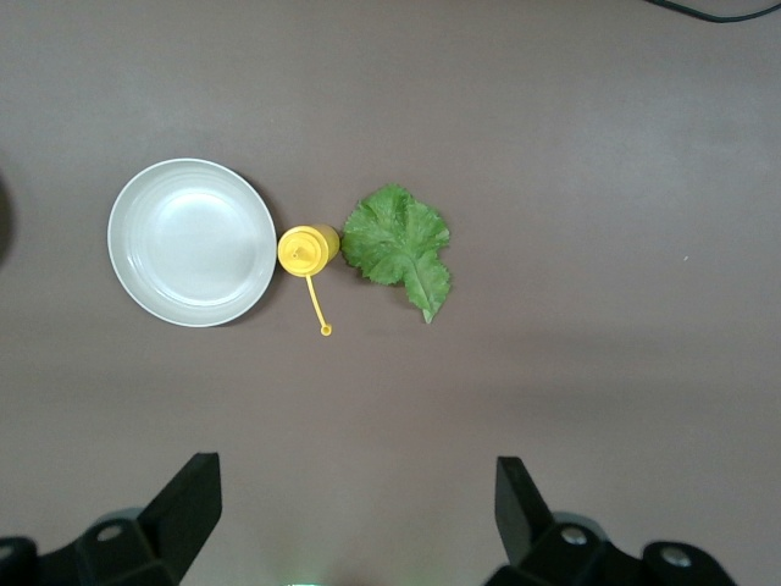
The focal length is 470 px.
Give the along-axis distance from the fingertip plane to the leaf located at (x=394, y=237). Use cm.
roughly 41.8 centimetres
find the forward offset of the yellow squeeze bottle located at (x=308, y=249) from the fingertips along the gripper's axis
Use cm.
roughly 27.7 centimetres
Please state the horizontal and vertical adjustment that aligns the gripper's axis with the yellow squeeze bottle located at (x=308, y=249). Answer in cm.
left 6.4 centimetres; up 6.9 centimetres
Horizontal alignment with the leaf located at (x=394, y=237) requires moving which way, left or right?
right
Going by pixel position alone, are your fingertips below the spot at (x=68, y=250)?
yes
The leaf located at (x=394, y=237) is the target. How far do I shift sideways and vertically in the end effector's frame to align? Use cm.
right 1.6 centimetres; up 8.1 centimetres
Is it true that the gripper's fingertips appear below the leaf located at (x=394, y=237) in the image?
yes
